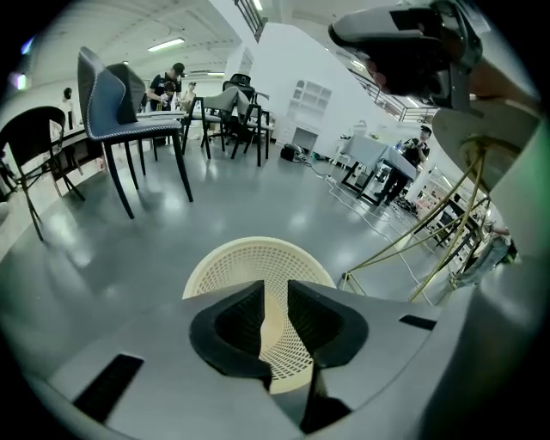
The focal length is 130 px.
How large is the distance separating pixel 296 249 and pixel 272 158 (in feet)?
6.925

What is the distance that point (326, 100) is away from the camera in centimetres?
293.2

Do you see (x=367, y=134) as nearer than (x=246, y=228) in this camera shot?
No

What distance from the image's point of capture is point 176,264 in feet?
1.470

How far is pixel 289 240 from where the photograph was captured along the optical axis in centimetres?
74.1

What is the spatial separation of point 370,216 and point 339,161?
10.661 ft

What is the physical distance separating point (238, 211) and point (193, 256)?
39.4 cm

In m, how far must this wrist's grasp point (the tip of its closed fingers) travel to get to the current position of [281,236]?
0.640

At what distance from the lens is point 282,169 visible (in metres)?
1.754

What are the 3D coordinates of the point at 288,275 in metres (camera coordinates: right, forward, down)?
(0.035, 0.330, 0.158)

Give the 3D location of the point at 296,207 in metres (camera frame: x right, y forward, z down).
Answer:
(0.171, 1.054, -0.077)

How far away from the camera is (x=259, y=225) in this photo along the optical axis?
0.770 m

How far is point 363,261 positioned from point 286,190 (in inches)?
35.19

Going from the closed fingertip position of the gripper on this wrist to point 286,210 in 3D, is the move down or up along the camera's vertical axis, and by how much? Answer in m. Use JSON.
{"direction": "up", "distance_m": 0.105}

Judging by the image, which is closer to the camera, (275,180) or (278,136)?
(275,180)

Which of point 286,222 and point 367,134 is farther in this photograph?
point 367,134

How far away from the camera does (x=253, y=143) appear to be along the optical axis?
9.092ft

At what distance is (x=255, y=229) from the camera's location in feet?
2.412

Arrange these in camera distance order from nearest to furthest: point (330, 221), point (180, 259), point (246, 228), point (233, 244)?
point (233, 244)
point (180, 259)
point (246, 228)
point (330, 221)

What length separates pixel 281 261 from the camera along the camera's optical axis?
329 mm

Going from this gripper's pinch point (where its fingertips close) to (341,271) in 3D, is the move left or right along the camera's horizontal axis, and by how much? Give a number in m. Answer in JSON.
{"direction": "right", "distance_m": 0.364}

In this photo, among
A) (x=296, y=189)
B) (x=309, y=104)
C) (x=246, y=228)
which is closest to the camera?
(x=246, y=228)

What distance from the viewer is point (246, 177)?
1250mm

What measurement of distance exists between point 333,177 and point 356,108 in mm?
3049

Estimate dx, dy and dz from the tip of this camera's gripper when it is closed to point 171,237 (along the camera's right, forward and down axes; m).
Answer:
(-0.514, 0.422, 0.048)

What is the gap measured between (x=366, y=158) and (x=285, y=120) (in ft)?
8.881

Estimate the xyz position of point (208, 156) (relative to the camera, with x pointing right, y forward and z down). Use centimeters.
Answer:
(-81.6, 140.3, -73.5)
